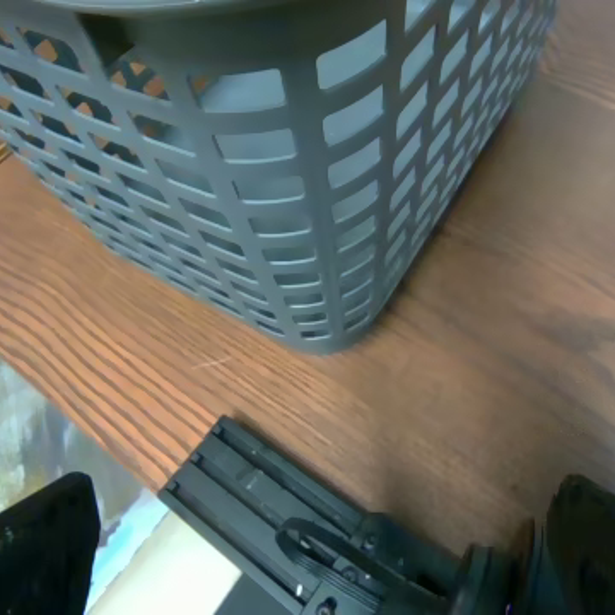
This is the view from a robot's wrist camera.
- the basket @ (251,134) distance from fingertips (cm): 12.0
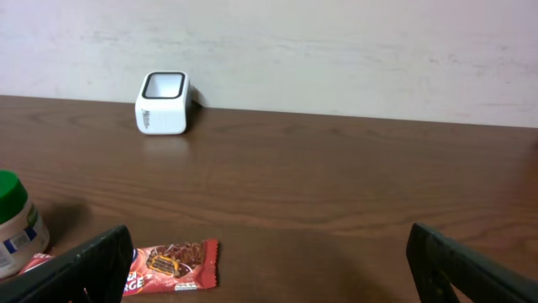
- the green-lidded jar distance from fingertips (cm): 27.8
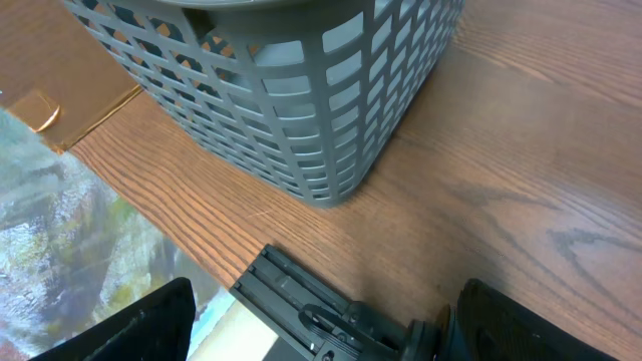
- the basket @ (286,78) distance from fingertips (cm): 12.2
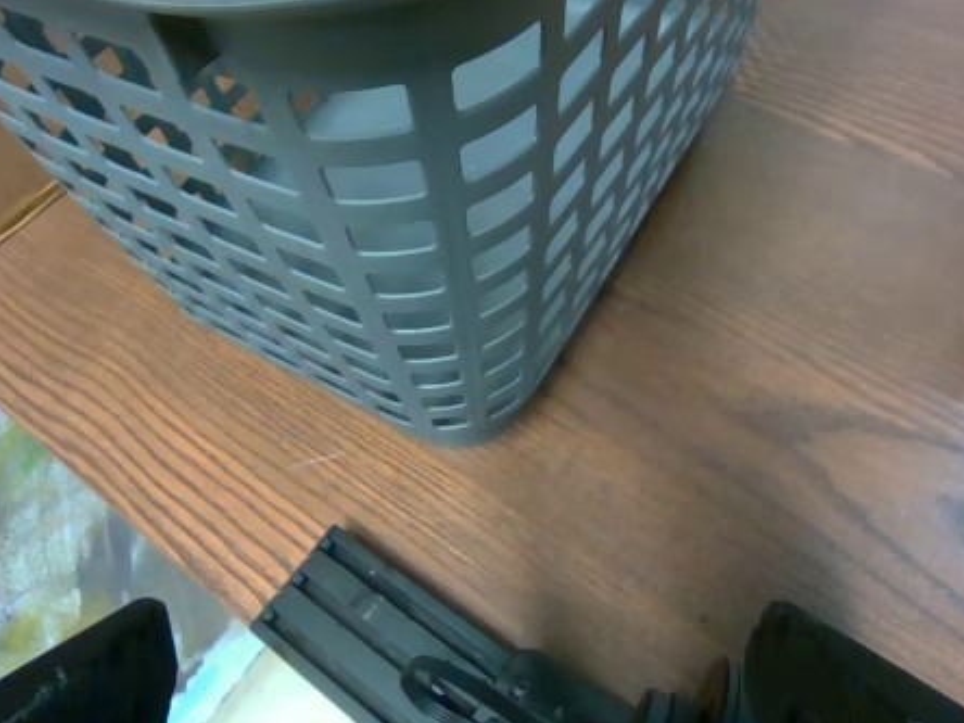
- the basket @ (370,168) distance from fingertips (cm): 12.8
